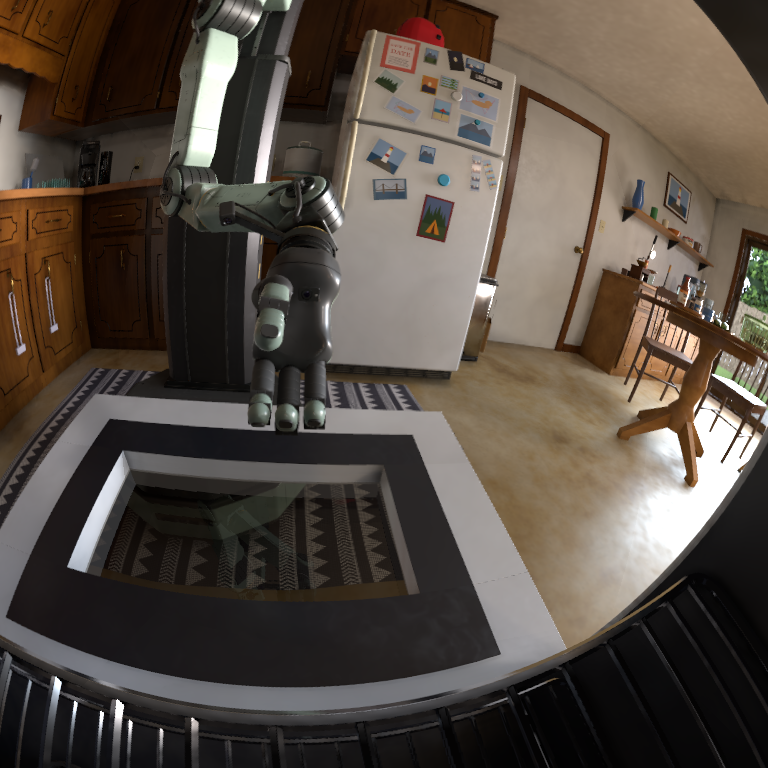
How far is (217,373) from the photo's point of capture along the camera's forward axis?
83.1 cm

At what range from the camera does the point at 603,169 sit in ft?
6.664

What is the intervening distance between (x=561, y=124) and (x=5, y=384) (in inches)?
146.33

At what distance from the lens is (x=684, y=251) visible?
2560 millimetres

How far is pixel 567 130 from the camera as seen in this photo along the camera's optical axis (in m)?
1.858

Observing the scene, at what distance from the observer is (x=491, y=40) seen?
1.259 meters

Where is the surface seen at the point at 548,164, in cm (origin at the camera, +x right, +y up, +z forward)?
(125.9, 168.0, 199.0)

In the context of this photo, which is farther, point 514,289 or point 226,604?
point 514,289

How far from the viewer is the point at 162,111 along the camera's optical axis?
1.170m

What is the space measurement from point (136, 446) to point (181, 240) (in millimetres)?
498

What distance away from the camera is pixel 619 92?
151.0 cm

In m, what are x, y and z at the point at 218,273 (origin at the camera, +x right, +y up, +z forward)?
(-0.397, 0.265, 0.715)

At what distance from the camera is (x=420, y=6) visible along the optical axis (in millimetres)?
1089

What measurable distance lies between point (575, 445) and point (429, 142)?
4.877 ft

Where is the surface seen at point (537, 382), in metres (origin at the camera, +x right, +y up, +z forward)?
(0.979, 0.010, 2.003)

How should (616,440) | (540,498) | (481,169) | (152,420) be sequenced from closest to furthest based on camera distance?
(152,420) < (540,498) < (481,169) < (616,440)

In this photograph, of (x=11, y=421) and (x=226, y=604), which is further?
(x=11, y=421)

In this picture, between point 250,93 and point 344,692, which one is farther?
point 250,93

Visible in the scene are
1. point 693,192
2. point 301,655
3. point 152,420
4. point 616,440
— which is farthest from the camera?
point 693,192

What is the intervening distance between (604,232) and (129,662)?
3.467 meters

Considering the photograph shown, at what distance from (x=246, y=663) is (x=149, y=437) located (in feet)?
1.315

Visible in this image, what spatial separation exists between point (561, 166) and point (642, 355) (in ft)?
5.871

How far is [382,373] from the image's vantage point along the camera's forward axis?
1.669 meters
